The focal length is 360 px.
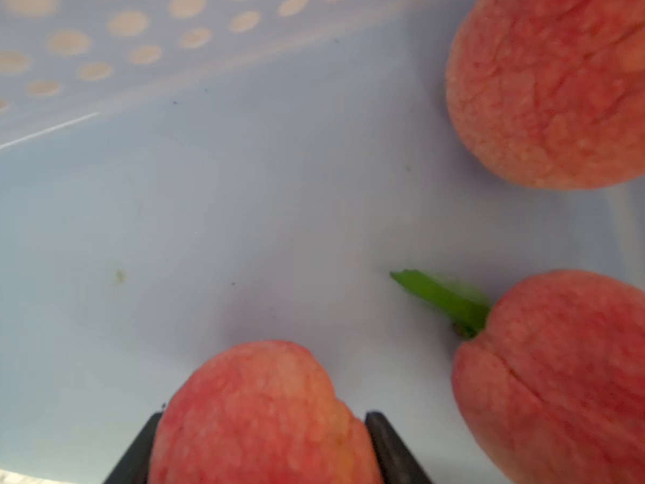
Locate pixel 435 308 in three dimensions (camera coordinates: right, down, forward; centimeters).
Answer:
(3.7, 2.1, 13.0)

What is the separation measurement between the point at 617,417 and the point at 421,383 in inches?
2.10

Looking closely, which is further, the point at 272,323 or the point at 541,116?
the point at 272,323

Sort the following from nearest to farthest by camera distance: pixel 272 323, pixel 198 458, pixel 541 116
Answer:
1. pixel 198 458
2. pixel 541 116
3. pixel 272 323

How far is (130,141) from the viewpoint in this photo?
0.335ft

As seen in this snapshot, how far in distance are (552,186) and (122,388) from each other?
0.140 metres

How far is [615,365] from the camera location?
0.091m

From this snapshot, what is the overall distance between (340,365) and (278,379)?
0.050m

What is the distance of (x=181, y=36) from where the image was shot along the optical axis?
3.47 inches

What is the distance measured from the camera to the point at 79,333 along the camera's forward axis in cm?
10.3

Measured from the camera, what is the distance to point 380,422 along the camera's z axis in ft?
0.307

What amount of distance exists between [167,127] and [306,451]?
0.296 feet

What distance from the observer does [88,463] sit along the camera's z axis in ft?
0.349

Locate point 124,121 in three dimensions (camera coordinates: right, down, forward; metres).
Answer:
(-0.061, -0.035, 0.101)

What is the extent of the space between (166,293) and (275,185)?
0.048 m

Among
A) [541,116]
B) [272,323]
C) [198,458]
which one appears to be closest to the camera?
[198,458]

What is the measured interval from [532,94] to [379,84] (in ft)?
0.143

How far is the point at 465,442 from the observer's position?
138 mm

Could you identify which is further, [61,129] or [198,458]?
[61,129]

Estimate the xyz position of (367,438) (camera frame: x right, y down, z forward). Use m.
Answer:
(0.009, 0.039, 0.081)

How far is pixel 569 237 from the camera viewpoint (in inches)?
5.50

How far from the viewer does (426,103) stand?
124 millimetres

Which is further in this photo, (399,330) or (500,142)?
(399,330)
